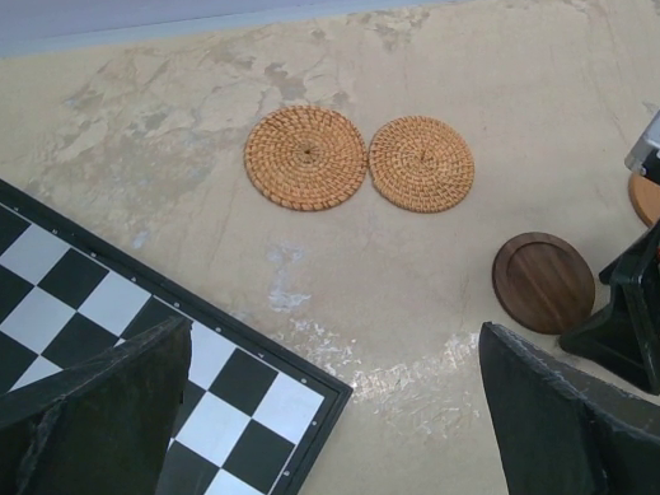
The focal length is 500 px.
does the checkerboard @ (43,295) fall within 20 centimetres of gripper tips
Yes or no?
no

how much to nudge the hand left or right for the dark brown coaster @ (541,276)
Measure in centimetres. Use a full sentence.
Compared with the fingertips, the dark brown coaster @ (541,276) sits off to the side by 16.1 centimetres right.

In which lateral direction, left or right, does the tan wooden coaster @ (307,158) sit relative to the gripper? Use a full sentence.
The tan wooden coaster @ (307,158) is positioned to the gripper's left.

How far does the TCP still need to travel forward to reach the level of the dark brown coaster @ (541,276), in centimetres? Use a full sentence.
Ignoring sideways offset, the dark brown coaster @ (541,276) is ahead of the fingertips along the gripper's axis by 18.1 centimetres.

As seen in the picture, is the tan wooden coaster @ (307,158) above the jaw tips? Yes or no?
Yes.

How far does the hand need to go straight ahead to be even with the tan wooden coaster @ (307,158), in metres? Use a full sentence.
Along the tool axis, the tan wooden coaster @ (307,158) sits beyond the tool tip by 0.269 metres.

